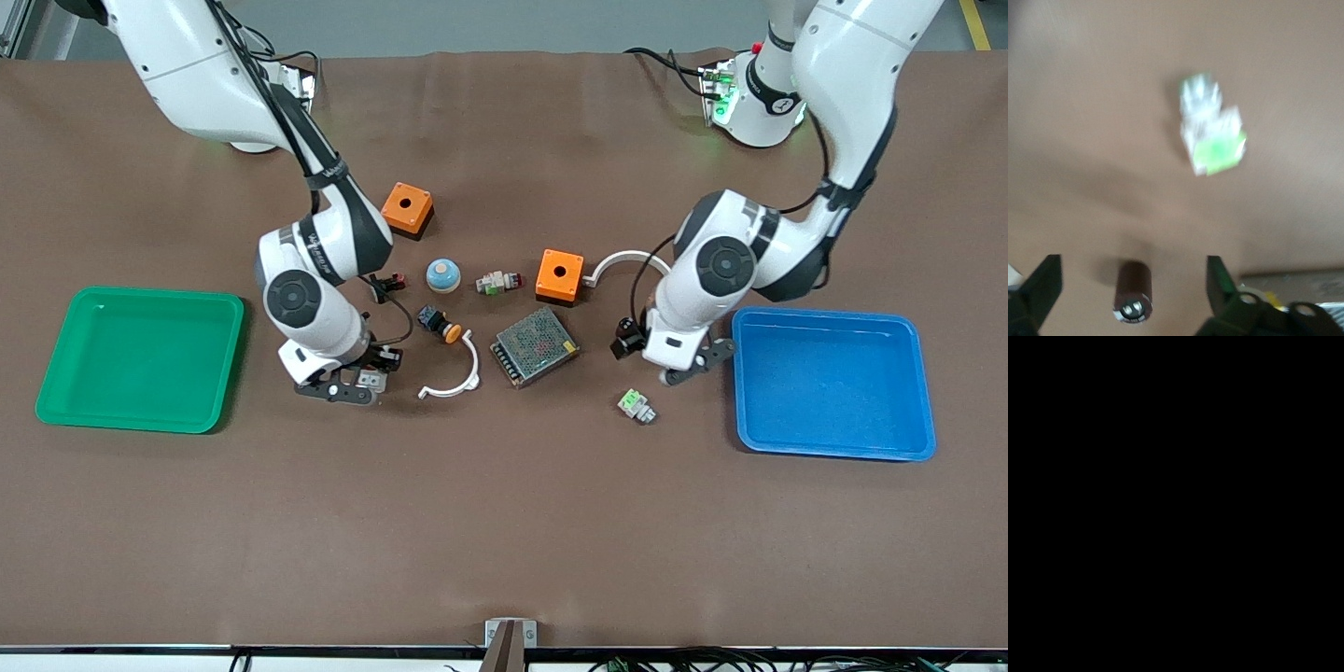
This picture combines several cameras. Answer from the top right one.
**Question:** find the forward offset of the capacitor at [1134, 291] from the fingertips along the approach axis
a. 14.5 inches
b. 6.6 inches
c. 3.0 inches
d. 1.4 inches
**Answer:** d

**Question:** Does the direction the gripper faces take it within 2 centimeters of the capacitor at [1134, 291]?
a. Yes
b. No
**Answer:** b

